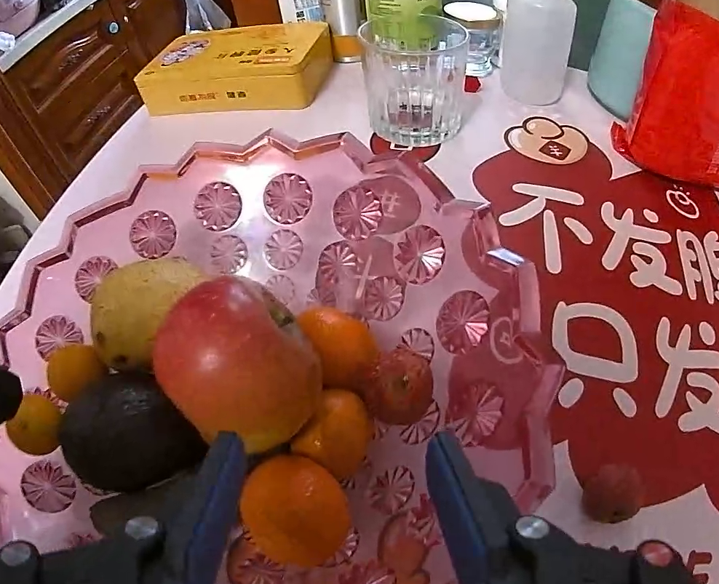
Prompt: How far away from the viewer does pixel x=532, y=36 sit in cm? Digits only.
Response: 31.7

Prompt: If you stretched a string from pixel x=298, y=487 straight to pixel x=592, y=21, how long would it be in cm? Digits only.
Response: 52.7

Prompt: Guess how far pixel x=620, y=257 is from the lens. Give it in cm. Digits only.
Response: 26.5

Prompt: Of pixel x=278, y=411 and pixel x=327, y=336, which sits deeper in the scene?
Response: pixel x=327, y=336

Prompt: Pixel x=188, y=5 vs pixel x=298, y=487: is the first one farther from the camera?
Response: yes

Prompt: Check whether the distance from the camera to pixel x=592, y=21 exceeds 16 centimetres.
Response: yes

